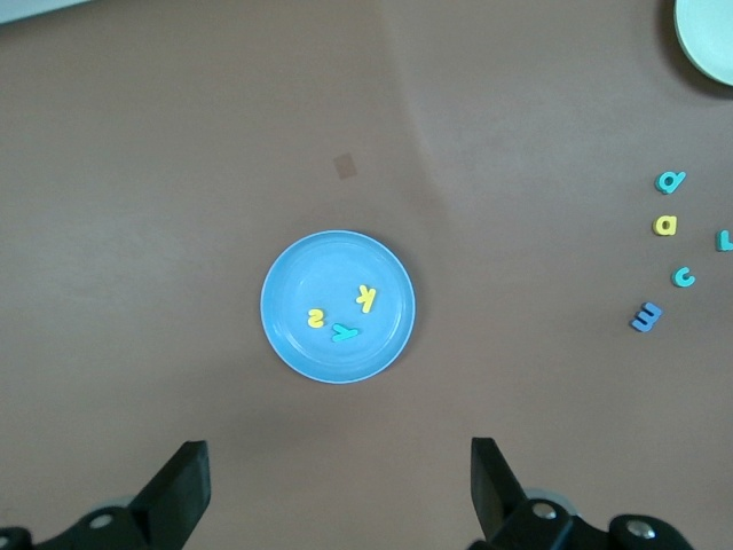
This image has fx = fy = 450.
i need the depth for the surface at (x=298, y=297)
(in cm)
58.4 centimetres
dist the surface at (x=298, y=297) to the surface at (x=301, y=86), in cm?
27.2 centimetres
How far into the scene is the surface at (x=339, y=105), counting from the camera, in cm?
56.8 centimetres
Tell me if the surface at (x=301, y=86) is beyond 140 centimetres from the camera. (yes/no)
no
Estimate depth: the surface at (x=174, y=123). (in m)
0.576 metres
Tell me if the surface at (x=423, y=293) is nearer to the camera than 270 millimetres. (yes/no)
no
